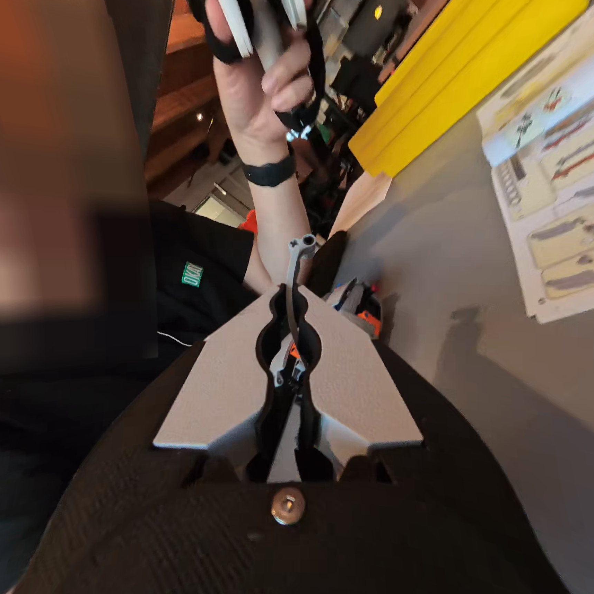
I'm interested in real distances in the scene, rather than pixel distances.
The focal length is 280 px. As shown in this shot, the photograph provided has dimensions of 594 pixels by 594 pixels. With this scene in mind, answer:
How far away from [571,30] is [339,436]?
0.484 m

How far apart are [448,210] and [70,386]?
1.400 feet

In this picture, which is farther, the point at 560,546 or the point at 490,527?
the point at 560,546

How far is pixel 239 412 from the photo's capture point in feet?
0.227

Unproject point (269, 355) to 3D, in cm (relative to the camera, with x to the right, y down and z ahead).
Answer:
(-1.1, 2.3, 10.4)

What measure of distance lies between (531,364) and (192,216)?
0.435 meters

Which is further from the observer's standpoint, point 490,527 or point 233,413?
point 233,413

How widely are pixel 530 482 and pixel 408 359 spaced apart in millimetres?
102

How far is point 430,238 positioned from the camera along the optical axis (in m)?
0.287

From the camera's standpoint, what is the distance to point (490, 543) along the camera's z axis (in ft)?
0.154

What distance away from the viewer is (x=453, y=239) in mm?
255

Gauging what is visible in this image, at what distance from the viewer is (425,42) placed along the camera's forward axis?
522 millimetres

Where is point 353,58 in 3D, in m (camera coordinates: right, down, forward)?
(0.316, -1.340, 1.667)

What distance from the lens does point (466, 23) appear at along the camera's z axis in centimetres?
34.9

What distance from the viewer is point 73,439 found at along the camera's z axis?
10.14 inches

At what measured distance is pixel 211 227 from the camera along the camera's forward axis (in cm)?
43.9

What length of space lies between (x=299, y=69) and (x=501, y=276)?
0.227m

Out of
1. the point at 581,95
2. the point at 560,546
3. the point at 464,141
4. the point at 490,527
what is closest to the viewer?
the point at 490,527

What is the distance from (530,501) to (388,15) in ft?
23.658

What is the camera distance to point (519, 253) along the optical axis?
18.5 cm

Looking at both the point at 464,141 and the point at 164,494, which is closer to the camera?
the point at 164,494

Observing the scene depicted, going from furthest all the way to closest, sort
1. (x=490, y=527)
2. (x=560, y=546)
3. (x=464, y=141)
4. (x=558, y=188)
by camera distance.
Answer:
(x=464, y=141)
(x=558, y=188)
(x=560, y=546)
(x=490, y=527)

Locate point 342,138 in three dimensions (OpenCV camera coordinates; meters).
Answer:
(0.694, -2.433, 4.503)
